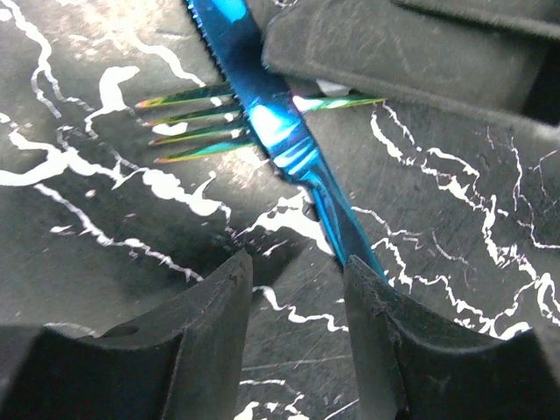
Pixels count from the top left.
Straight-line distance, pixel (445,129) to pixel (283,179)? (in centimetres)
9.2 centimetres
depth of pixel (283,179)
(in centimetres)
15.4 centimetres
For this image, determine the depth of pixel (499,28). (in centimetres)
8.9 centimetres
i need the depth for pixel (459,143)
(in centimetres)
19.3 centimetres
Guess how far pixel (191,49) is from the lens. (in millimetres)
128 millimetres
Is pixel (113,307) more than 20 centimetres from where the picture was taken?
no
